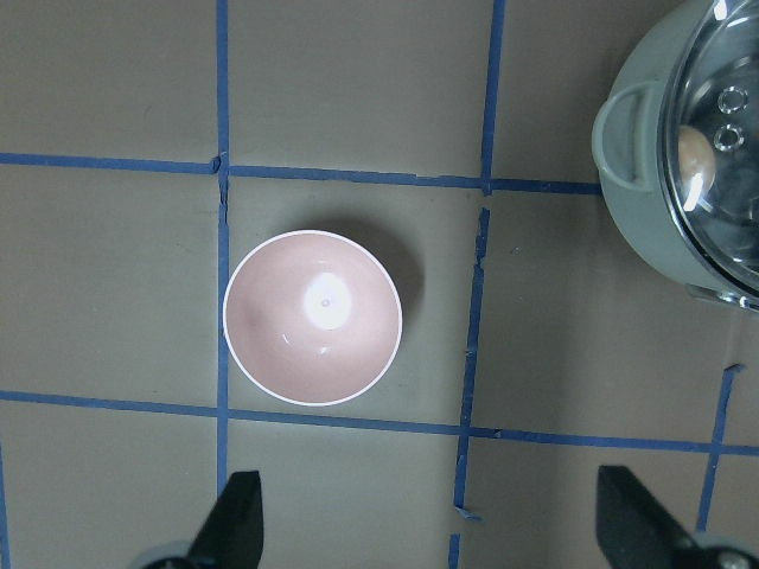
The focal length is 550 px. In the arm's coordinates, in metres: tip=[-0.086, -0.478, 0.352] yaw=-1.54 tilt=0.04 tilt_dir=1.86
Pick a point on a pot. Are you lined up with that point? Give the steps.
Pot: at (649, 178)
Where the gripper would land: (412, 301)
Gap right in the picture: about 0.157 m
Gap up in the picture: about 0.100 m
Picture right, in the arm's axes = (cos(yaw), sin(yaw)) = (cos(-1.54), sin(-1.54)) = (0.031, -1.000)
Picture up, in the arm's axes = (-sin(yaw), cos(yaw)) = (1.000, 0.031)
Move = gap right * picture right + gap up * picture up = 0.157 * (0.031, -1.000) + 0.100 * (1.000, 0.031) = (0.105, -0.154) m
New position = tip + move = (-0.086, -0.478) + (0.105, -0.154) = (0.019, -0.632) m
Length of the move = sqrt(0.105^2 + (-0.154)^2) = 0.186 m
Lined up (within 0.02 m)? 0.186 >= 0.02, so no
